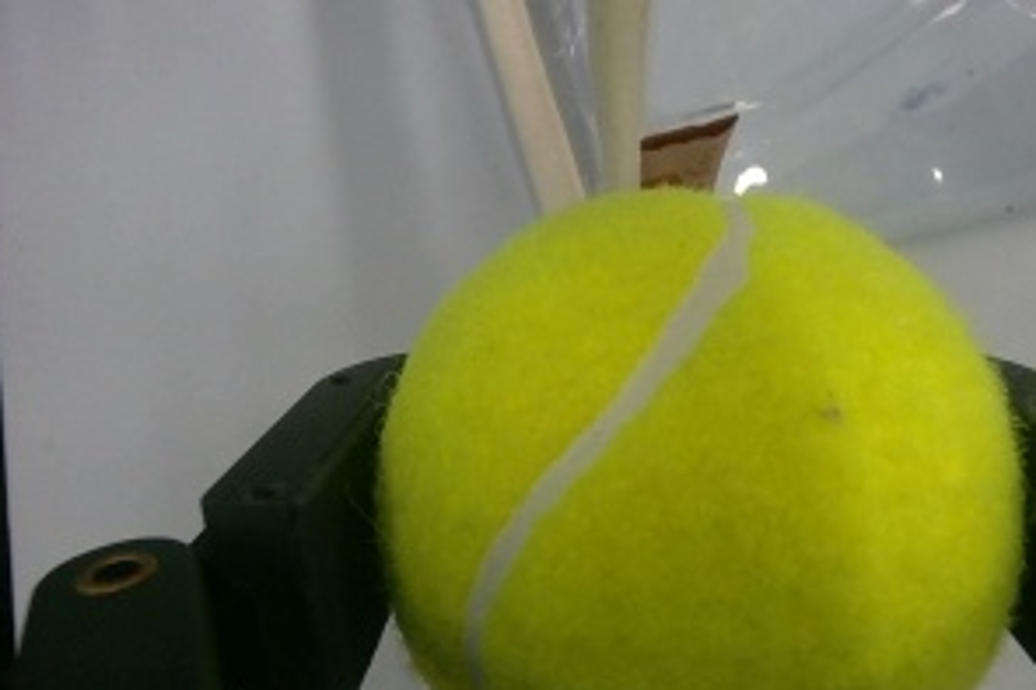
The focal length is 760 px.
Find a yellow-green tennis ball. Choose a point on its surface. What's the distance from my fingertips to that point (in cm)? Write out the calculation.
Where the fingertips would meet: at (681, 464), depth: about 11.2 cm
Yellow-green tennis ball: at (698, 481), depth: about 6.3 cm
Forward = object depth - fingertip depth = 6.3 - 11.2 = -4.9 cm
Right of the fingertips: about -0.3 cm
Down from the fingertips: about -0.1 cm
Distance = sqrt(forward^2 + right^2 + down^2) = sqrt((-4.9)^2 + (-0.3)^2 + (-0.1)^2) = 4.9 cm
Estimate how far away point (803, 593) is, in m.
0.062
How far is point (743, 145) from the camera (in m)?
0.178
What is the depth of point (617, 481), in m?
0.063
